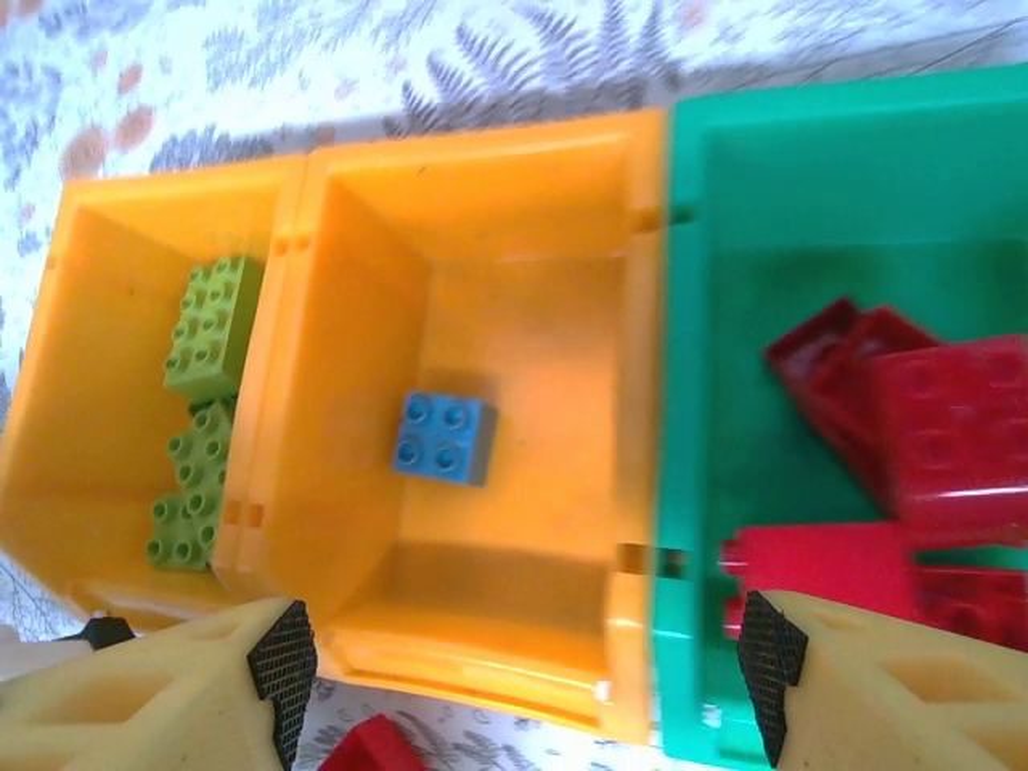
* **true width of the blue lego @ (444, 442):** 3.5 cm
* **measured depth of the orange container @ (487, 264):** 26.8 cm
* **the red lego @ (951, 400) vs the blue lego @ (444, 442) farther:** the blue lego
